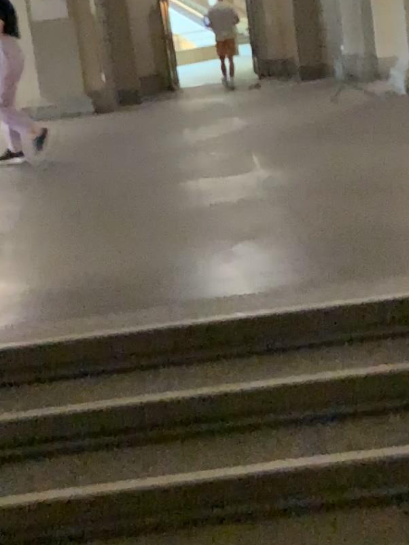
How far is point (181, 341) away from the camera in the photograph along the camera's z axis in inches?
146

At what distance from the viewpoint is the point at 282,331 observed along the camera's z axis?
377 centimetres

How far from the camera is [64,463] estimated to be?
133 inches

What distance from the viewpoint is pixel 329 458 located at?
3.16m

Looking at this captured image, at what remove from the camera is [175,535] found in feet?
10.3

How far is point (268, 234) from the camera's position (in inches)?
190
